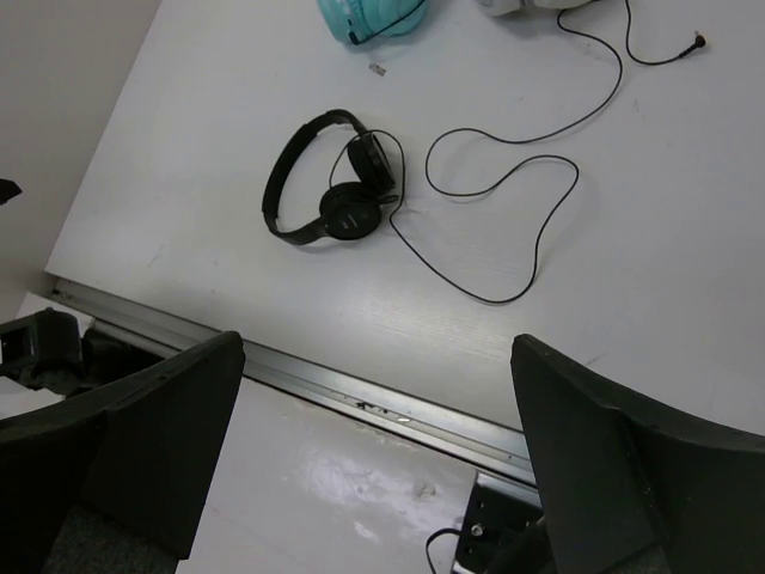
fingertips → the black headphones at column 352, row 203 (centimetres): 37.2
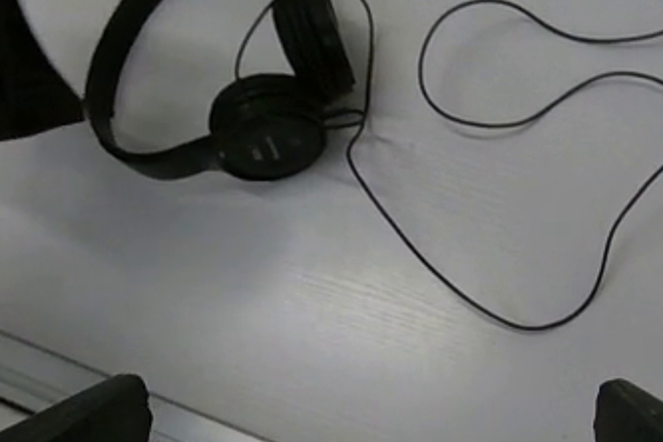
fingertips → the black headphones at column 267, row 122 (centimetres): 31.9
